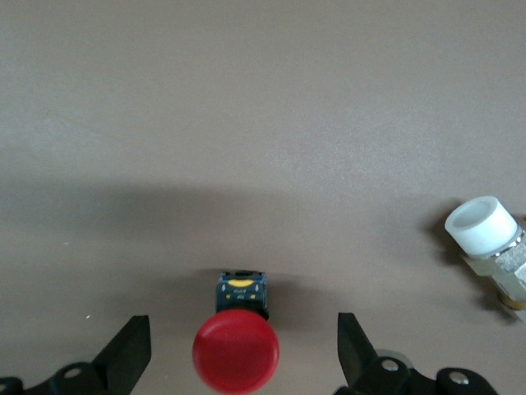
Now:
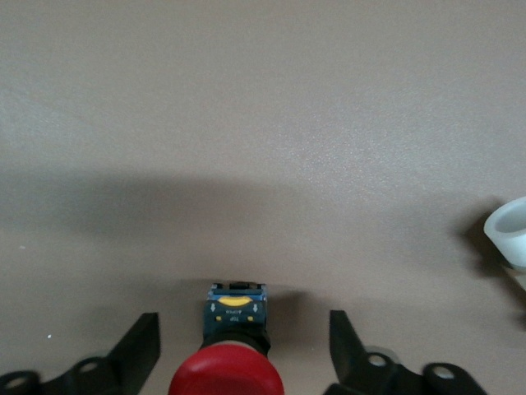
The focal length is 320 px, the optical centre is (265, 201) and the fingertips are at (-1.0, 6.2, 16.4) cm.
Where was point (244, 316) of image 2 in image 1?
[248, 295]
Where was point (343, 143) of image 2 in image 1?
[328, 155]
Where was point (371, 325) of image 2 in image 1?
[354, 306]
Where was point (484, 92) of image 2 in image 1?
[444, 112]
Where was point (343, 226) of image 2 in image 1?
[329, 224]
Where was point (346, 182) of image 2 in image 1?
[331, 187]
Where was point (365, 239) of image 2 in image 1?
[348, 234]
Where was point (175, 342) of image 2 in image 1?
[190, 322]
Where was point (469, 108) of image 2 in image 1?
[432, 125]
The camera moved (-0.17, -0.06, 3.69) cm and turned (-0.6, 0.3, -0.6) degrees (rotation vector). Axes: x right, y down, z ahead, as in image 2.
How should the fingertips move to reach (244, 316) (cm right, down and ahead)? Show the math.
Match in image 1: (248, 295)
Lens distortion: small
Without the rotation = (248, 295) rotated by (0.6, -0.3, 0.6) degrees = (245, 291)
Disparity in y = 291 − 316 = -25 px
Pixels from centre = 291 − 201 = 90 px
Depth = (focal length × move down − pixels from centre × move ahead) / disparity = (320 × (-0.06) − 90 × 3.69) / (-25) = (-19.2 − 332.1) / (-25) = -351.3 / (-25) = 14.1 cm
Right of the camera = (x − centre x) × depth / focal length = (244 − 265) × 14.1 / 320 = -0.9 cm
Down from the camera = (y − centre y) × depth / focal length = (316 − 201) × 14.1 / 320 = 5.1 cm
Offset = (right, down, depth) − fingertips = (-0.9, 5.1, 14.1) − (-1.0, 6.2, 16.4) = (0.1, -1.1, -2.3) cm
Would the fingertips close on that exact spot? maybe
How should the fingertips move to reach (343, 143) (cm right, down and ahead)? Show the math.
Match in image 1: (328, 155)
Lens distortion: small
Without the rotation = (328, 155) rotated by (0.6, -0.3, 0.6) degrees = (327, 152)
Disparity in x = 327 − 343 = -16 px
Pixels from centre = 327 − 265 = 62 px
Depth = (focal length × move right − pixels from centre × move ahead) / disparity = (320 × (-0.17) − 62 × 3.69) / (-16) = (-54.4 − 228.78) / (-16) = -283.18 / (-16) = 17.7 cm
Right of the camera = (x − centre x) × depth / focal length = (343 − 265) × 17.7 / 320 = 4.3 cm
Down from the camera = (y − centre y) × depth / focal length = (143 − 201) × 17.7 / 320 = -3.2 cm
Offset = (right, down, depth) − fingertips = (4.3, -3.2, 17.7) − (-1.0, 6.2, 16.4) = (5.3, -9.4, 1.3) cm
Would the fingertips close on that exact spot? no
